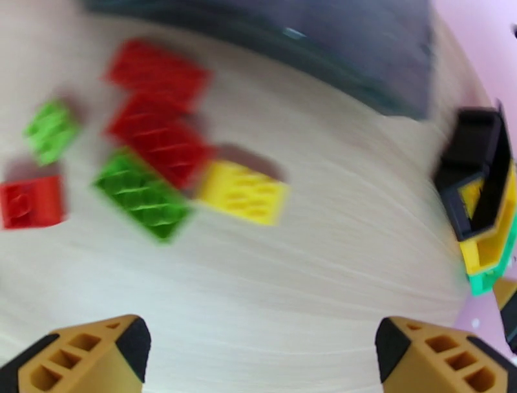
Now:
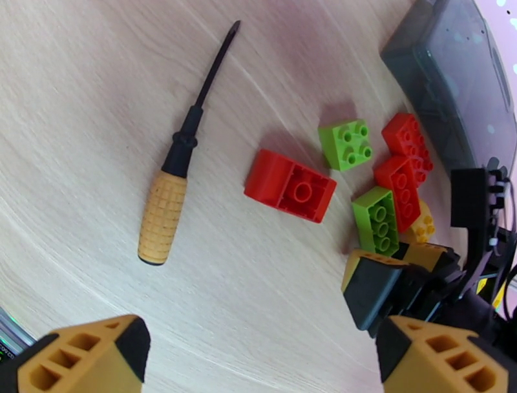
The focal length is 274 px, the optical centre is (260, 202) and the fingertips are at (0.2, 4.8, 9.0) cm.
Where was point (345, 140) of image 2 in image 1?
[35, 133]
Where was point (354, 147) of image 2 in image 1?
[43, 134]
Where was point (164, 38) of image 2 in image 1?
out of view
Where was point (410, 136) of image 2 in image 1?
[132, 64]
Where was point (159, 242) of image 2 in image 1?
out of view
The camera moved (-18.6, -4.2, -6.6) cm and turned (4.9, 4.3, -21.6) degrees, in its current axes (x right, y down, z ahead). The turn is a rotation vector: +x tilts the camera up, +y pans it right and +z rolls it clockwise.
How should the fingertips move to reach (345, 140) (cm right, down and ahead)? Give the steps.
In image 1: (35, 133)
Lens distortion: too large to triangulate
Depth ≈ 17.9 cm
Right of the camera ≈ 5.9 cm
Down from the camera ≈ -4.3 cm
Offset = (right, down, depth) - fingertips = (5.9, -4.3, 17.9) - (0.2, 4.8, 9.0) = (5.7, -9.1, 8.9) cm
Would closing now pinch that exact spot? no
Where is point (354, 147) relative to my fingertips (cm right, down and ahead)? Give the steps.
In image 1: (43, 134)
Lens distortion: too large to triangulate
Depth ≈ 18.4 cm
Right of the camera ≈ 6.8 cm
Down from the camera ≈ -3.9 cm
Offset = (right, down, depth) - fingertips = (6.8, -3.9, 18.4) - (0.2, 4.8, 9.0) = (6.6, -8.7, 9.4) cm
Would closing now pinch that exact spot? no
